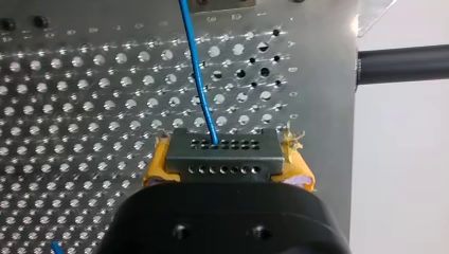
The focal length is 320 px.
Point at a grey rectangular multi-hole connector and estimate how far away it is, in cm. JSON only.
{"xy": [245, 159], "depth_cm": 11.4}
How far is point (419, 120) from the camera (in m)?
0.296
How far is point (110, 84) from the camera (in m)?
0.282
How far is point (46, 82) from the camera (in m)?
0.288
